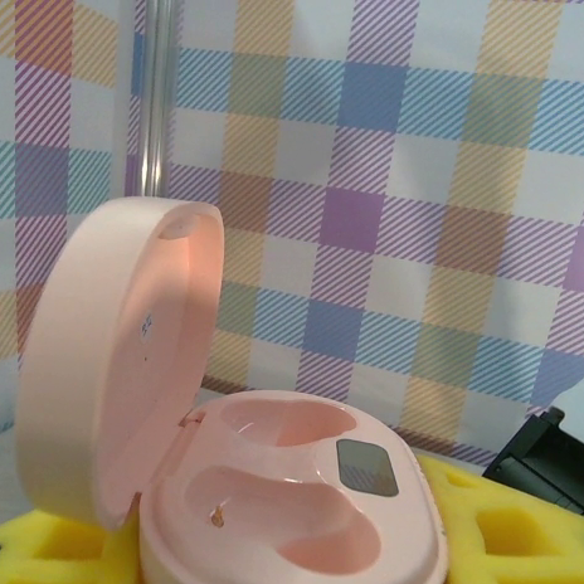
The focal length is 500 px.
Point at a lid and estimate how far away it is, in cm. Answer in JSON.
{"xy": [92, 431], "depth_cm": 5.2}
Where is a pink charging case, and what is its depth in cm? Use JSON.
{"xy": [275, 497], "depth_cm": 6.9}
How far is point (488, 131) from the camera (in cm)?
66.8
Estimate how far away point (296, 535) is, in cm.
6.5
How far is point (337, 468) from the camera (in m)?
0.073
